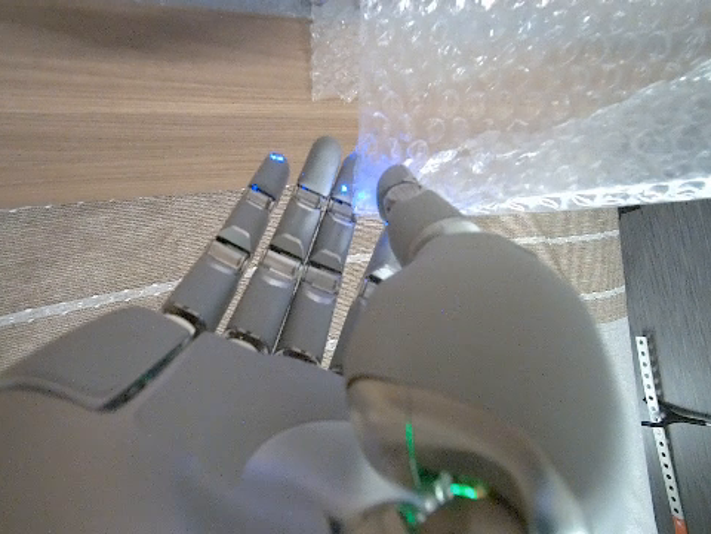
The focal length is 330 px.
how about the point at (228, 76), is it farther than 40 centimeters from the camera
No
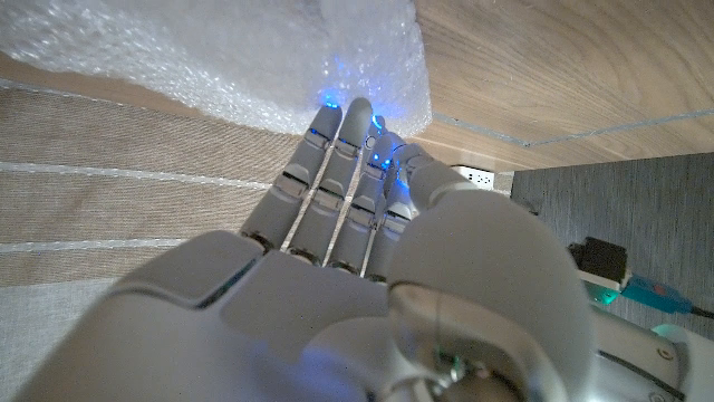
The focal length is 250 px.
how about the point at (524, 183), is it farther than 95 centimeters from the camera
Yes
